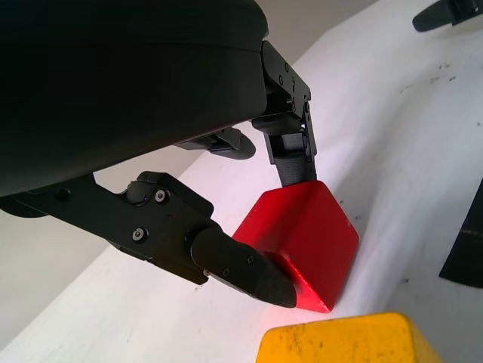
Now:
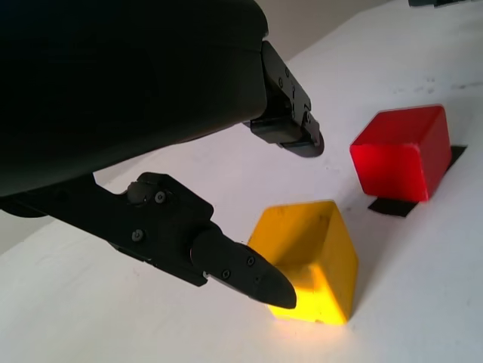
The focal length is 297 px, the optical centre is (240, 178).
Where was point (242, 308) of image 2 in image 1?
out of view
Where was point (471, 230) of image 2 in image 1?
out of view
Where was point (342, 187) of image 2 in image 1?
[379, 242]
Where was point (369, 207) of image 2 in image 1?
[443, 277]
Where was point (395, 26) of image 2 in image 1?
[370, 31]
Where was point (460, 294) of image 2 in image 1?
out of view
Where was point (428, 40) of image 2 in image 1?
[416, 32]
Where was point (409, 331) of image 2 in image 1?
out of view
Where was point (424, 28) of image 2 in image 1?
[404, 23]
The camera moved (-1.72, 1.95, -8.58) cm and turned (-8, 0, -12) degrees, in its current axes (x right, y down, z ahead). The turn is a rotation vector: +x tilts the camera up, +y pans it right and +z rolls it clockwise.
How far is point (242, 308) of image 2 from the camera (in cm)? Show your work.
In image 1: out of view, so can't triangulate
Depth by eye ≈ 20.3 cm
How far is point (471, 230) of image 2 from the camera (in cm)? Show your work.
In image 1: out of view, so can't triangulate
Depth by eye ≈ 16.3 cm
